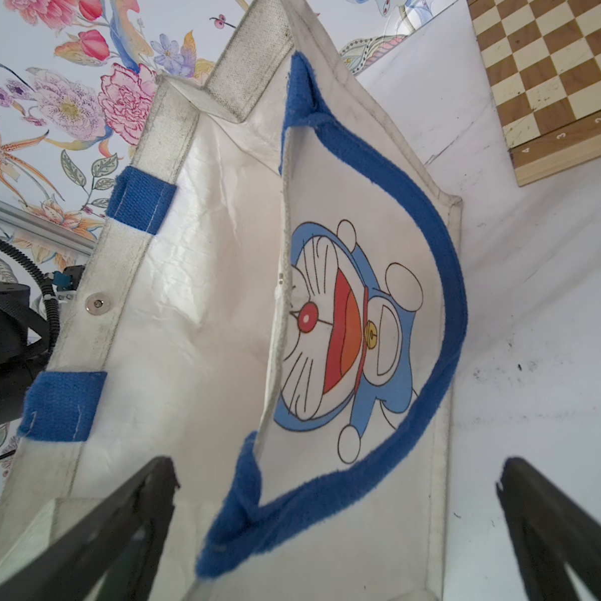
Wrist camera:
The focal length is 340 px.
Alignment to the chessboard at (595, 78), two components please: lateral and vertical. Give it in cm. right by 20.7; up by 10.8
